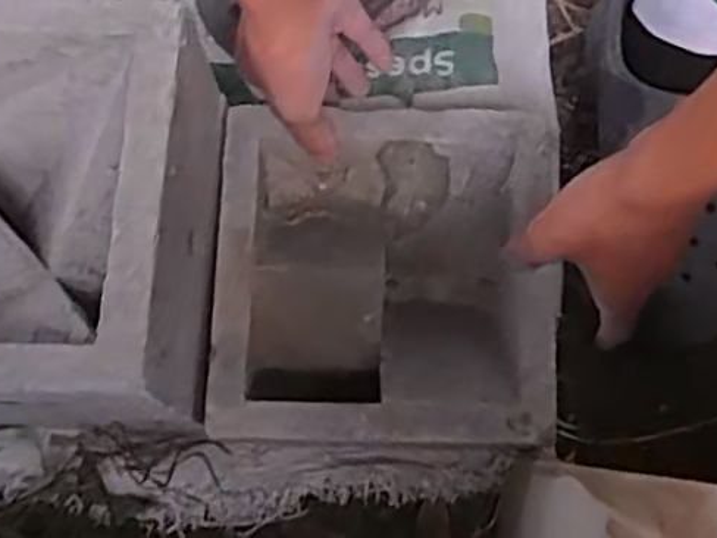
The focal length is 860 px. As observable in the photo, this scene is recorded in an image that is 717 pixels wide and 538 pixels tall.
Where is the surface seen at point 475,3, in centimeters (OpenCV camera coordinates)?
(8.6, -19.4, 62.8)

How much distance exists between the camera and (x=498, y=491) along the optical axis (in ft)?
1.809

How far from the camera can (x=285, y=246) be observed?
51.8 centimetres

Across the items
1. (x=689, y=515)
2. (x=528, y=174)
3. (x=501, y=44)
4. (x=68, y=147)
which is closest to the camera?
(x=689, y=515)

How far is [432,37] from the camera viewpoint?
61.8 cm

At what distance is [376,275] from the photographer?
503 mm

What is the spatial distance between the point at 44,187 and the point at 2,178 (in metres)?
0.025

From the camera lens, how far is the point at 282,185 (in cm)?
55.5

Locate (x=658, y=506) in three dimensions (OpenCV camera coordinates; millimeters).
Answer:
(95, 75, 270)

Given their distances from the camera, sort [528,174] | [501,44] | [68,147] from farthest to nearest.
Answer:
[501,44]
[528,174]
[68,147]

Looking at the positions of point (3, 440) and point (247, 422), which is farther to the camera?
point (3, 440)

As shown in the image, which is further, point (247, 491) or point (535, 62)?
point (535, 62)

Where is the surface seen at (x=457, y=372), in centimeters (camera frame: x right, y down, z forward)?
(5.7, 6.0, 49.3)

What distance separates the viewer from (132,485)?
1.743 feet

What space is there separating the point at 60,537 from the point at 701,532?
428mm

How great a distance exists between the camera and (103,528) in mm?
549

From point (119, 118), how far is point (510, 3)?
33.5cm

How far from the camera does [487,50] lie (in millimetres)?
619

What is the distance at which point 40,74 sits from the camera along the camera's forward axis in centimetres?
44.9

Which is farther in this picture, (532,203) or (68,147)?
(532,203)

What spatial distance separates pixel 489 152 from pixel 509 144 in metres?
0.013

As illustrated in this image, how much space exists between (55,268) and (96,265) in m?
0.020

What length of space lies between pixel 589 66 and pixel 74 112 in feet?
1.227
